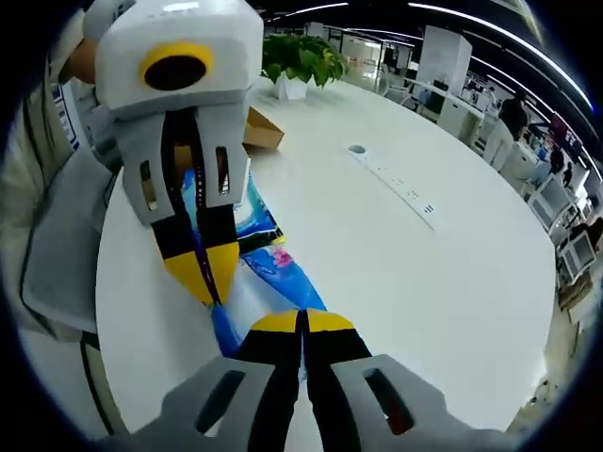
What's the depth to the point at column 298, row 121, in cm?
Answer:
52.1
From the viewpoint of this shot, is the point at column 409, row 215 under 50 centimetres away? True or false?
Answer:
true
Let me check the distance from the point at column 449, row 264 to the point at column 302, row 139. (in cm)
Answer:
40.1
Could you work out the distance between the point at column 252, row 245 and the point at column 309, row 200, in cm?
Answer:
14.1
